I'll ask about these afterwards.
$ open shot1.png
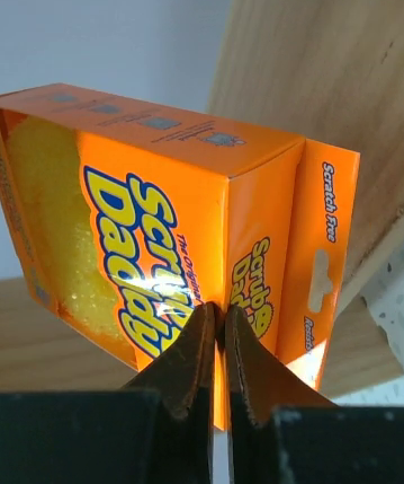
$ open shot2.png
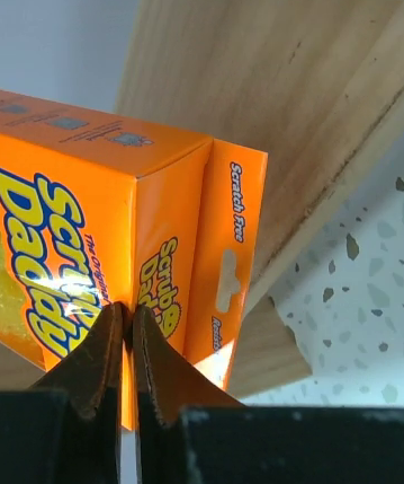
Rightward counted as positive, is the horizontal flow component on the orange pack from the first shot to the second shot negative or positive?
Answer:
negative
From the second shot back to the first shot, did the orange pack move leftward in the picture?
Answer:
no
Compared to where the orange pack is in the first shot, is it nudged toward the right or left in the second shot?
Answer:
left
